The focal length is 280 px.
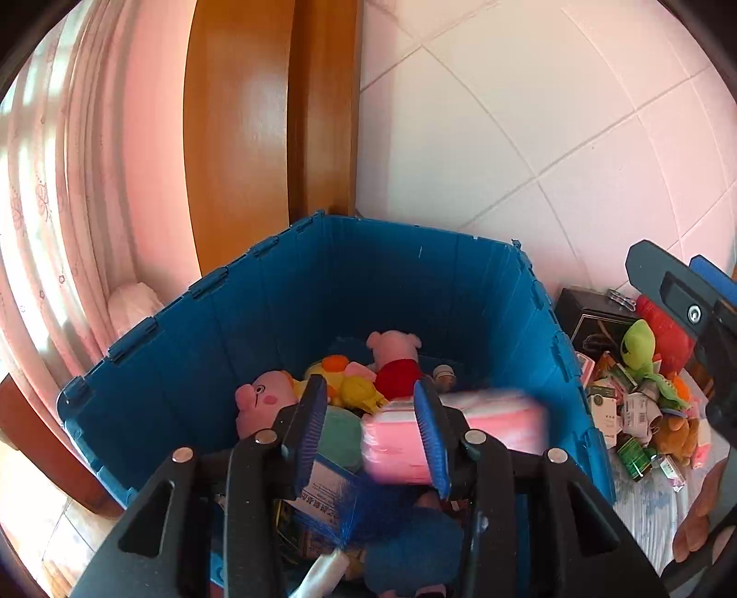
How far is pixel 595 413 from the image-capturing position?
41.1cm

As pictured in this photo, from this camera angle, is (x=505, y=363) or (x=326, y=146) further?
(x=326, y=146)

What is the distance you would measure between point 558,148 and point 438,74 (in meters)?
0.323

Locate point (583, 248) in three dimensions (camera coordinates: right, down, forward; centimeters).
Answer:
(56.4, -16.4, 56.5)

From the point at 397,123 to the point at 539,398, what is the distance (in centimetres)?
59.8

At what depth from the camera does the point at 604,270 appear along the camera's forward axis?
1.882 feet

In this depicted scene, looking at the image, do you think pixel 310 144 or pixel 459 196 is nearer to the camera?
pixel 310 144

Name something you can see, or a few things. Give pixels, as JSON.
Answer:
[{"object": "blue brush", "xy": [355, 511]}]

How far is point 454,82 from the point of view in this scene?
0.447 metres

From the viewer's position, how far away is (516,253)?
0.415 m

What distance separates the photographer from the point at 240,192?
0.534m

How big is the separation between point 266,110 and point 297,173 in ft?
0.521

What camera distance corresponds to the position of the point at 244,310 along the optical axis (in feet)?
1.142

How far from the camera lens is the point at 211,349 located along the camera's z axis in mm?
293

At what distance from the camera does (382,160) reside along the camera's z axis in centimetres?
58.4

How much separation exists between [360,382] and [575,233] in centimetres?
63.4

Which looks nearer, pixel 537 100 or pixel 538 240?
pixel 537 100

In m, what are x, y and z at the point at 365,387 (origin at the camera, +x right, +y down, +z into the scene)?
(-0.002, 0.106, 0.382)
